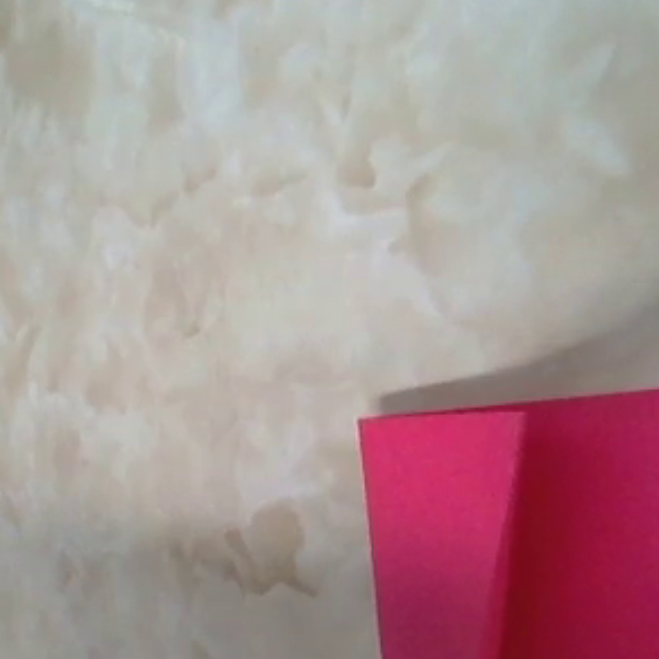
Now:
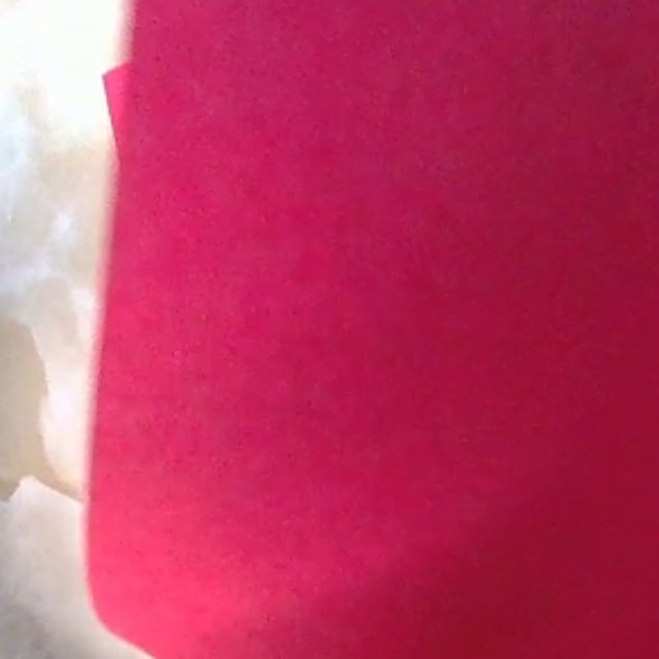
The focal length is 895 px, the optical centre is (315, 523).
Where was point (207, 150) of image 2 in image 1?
[411, 469]
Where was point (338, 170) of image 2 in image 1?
[463, 489]
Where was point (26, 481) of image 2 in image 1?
[279, 585]
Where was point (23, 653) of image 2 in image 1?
out of view
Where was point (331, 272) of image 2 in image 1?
[457, 521]
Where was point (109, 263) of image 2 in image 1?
[355, 497]
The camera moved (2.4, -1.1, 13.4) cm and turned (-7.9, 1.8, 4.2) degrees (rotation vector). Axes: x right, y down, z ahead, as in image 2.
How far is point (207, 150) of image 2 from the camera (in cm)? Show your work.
Same point in image 1: (411, 469)
Lens distortion: small
With the camera's turn undone = (411, 469) rotated by (7.9, -1.8, -4.2) degrees = (375, 338)
Shift in y = 338 - 150 = 188 px
Pixels from centre = 338 - 523 = -185 px
Depth = (focal length * move down - pixels from centre * move ahead) / shift = (895 * (-1.1) - (-185) * 13.4) / 188 = (-984.5 - (-2479)) / 188 = 1494.5 / 188 = 7.9 cm
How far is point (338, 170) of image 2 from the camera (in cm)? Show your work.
Same point in image 1: (463, 489)
Lens distortion: small
With the camera's turn undone = (463, 489) rotated by (7.9, -1.8, -4.2) degrees = (429, 355)
Shift in y = 355 - 170 = 185 px
Pixels from centre = 355 - 523 = -168 px
Depth = (focal length * move down - pixels from centre * move ahead) / shift = (895 * (-1.1) - (-168) * 13.4) / 185 = (-984.5 - (-2251.2)) / 185 = 1266.7 / 185 = 6.8 cm
